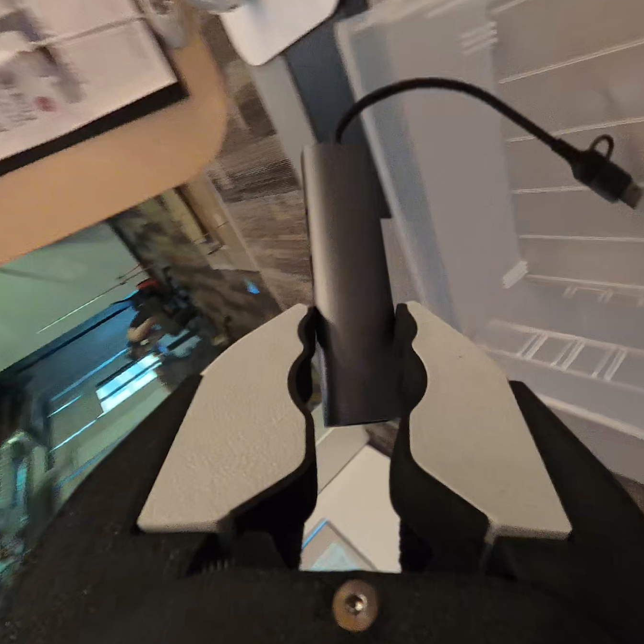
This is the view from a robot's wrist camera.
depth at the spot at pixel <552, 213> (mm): 250
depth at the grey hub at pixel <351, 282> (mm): 134
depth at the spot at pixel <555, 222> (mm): 252
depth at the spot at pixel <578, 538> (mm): 56
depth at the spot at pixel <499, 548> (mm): 57
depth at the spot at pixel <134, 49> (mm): 219
